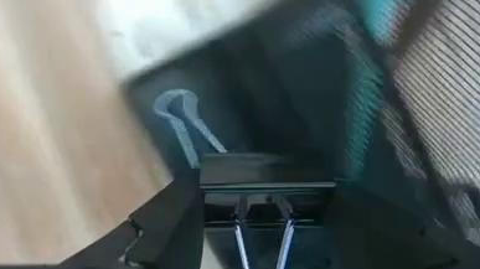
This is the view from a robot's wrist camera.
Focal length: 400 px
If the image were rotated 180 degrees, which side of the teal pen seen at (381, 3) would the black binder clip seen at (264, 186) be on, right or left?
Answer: right
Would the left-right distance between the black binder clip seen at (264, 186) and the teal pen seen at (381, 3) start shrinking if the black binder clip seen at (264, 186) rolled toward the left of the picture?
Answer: no
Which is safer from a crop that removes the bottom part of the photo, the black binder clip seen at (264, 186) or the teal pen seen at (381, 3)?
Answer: the teal pen
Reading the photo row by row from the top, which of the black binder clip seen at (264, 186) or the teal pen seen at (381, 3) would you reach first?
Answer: the teal pen
